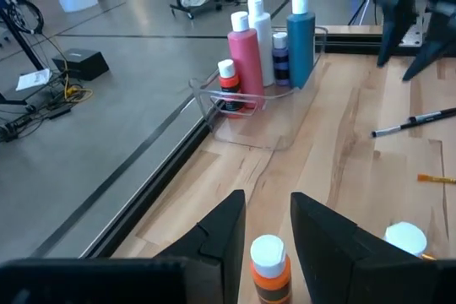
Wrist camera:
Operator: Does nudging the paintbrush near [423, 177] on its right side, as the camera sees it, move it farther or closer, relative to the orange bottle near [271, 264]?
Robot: closer
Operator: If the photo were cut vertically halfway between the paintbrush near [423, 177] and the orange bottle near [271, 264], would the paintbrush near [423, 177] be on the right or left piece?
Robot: right
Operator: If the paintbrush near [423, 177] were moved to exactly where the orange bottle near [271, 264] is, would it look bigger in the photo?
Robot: yes
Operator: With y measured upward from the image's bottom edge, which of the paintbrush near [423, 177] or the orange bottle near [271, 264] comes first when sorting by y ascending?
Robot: the orange bottle
